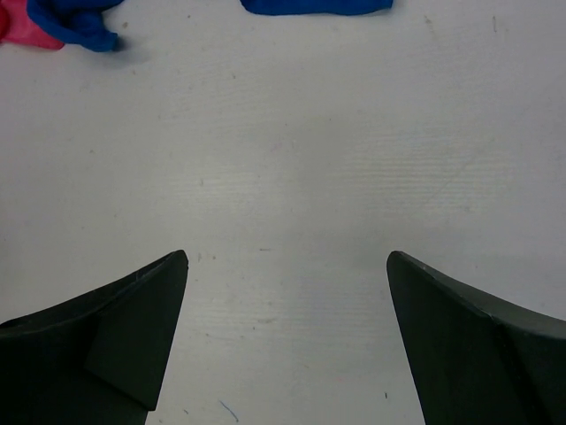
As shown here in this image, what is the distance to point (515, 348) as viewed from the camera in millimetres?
66

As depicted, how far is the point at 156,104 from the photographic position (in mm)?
317

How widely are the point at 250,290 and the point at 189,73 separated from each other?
0.196 meters

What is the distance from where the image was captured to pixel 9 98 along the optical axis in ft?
1.252

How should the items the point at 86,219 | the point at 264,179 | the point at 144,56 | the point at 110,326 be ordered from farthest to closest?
the point at 86,219 → the point at 144,56 → the point at 264,179 → the point at 110,326

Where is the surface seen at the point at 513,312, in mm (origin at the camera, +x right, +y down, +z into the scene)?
(57, 24, 88)

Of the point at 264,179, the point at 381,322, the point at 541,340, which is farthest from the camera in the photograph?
the point at 264,179

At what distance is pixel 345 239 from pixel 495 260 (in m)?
0.102

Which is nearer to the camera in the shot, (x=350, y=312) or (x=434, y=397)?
(x=434, y=397)

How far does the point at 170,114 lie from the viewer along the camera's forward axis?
313 millimetres

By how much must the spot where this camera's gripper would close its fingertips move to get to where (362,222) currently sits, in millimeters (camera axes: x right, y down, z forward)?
(55, -14, 110)

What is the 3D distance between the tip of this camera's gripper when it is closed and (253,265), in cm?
14.3

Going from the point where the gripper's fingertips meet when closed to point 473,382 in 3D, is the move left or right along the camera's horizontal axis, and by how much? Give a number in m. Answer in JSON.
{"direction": "right", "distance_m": 0.045}

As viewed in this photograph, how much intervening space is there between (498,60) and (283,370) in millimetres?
274

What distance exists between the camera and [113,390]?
8.8 centimetres

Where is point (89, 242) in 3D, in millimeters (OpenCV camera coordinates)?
(-201, 24, 345)

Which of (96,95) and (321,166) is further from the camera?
(96,95)

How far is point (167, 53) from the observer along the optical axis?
0.313 meters

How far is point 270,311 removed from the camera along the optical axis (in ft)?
0.931

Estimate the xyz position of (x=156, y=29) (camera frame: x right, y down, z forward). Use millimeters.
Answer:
(-122, -173, 317)

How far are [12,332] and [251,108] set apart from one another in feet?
0.823

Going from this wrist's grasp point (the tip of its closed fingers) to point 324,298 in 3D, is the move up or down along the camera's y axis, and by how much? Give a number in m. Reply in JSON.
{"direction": "down", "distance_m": 0.044}

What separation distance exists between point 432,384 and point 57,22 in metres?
0.386

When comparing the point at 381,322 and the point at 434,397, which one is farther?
the point at 381,322

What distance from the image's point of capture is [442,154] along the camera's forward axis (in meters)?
0.240

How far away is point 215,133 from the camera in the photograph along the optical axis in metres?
0.298

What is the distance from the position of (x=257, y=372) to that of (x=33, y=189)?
1.012ft
